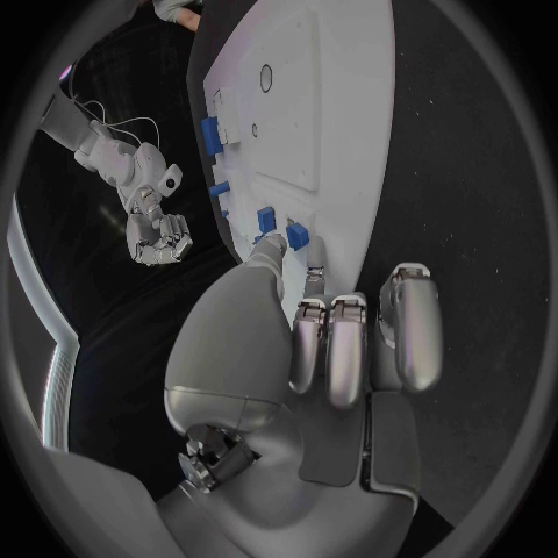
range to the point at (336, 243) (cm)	12.5
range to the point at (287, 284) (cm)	22.8
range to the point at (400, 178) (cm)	6.8
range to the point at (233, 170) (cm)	24.1
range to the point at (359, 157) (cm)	7.9
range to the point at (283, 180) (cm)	14.9
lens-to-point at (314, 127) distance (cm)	8.9
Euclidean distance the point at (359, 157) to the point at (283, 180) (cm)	8.6
